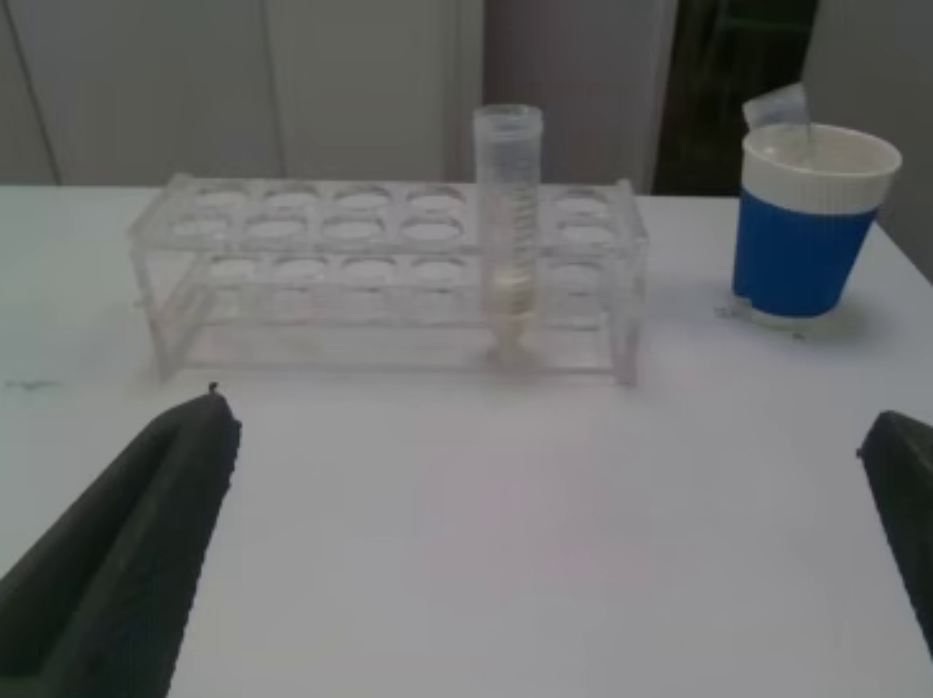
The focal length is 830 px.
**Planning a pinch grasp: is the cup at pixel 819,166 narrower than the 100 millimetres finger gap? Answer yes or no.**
Yes

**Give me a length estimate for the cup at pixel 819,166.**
104 millimetres

